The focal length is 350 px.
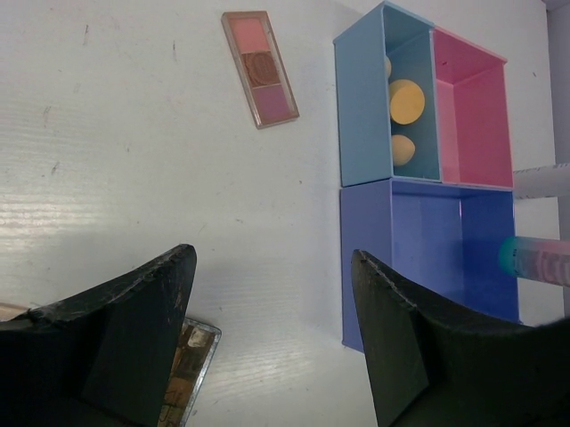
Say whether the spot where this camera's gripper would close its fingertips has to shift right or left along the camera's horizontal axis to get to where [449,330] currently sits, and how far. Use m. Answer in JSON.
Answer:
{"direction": "right", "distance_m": 0.036}

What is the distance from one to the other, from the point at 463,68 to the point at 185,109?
0.367m

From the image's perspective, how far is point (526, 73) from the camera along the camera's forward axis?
2.069 ft

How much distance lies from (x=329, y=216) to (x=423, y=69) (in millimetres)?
185

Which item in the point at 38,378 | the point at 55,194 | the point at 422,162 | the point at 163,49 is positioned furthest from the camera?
the point at 422,162

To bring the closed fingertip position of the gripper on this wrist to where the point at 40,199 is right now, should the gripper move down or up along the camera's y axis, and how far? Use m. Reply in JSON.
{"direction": "up", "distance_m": 0.028}

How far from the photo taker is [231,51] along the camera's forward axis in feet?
1.038

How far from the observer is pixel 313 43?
0.370 meters

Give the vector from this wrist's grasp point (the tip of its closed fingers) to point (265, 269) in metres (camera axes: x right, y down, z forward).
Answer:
(-0.012, 0.032, 0.173)

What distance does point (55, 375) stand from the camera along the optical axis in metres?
0.062

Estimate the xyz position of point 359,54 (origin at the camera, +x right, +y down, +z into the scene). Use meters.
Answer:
(0.075, -0.163, 0.349)

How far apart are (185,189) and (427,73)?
0.900 ft

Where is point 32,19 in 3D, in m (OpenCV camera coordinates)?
(-0.174, -0.136, 0.238)

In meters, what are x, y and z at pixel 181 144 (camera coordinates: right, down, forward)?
(-0.085, -0.059, 0.287)

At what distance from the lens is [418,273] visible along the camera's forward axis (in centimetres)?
43.0

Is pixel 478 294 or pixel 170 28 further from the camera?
pixel 478 294

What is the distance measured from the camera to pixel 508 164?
43.4 cm

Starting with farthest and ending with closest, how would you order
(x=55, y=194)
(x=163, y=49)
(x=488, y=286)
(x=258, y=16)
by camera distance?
(x=488, y=286), (x=258, y=16), (x=163, y=49), (x=55, y=194)

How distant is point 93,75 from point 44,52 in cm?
3.1

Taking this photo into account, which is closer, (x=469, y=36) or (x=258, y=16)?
(x=258, y=16)

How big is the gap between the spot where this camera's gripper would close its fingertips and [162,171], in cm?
16.7

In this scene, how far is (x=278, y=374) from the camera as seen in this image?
1.059 ft

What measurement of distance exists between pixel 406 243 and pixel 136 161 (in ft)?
1.025

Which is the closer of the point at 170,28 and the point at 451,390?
the point at 451,390

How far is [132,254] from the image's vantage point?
262mm

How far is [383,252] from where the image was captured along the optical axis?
0.318 metres

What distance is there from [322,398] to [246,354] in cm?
10.2
